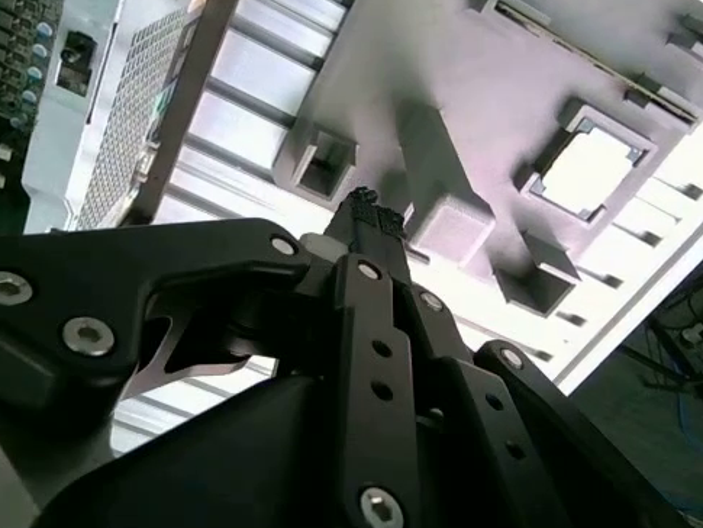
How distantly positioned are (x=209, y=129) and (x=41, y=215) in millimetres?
159

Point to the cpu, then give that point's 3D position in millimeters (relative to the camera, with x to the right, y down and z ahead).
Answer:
(593, 168), at (148, -58, 359)

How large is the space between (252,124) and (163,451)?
1.051 feet

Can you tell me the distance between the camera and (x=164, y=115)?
340 mm

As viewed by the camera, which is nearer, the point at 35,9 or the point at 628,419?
the point at 35,9

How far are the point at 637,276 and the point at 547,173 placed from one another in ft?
0.413

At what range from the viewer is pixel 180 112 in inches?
13.38

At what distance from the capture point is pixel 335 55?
13.31 inches

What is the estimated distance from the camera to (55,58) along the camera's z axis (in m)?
0.179

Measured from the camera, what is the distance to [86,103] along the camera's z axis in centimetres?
18.6

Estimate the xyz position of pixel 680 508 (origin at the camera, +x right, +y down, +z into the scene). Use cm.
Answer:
(104.3, 77.6, 185.8)

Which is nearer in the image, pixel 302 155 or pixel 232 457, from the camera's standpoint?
pixel 232 457

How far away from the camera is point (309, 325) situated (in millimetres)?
112

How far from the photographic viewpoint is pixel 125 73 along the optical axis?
21.1 centimetres

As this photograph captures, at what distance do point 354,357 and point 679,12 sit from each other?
1.105 feet

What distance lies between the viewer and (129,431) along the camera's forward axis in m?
0.505

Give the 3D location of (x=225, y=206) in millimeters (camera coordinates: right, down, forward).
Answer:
(-87, -39, 394)

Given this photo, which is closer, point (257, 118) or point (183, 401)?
point (257, 118)
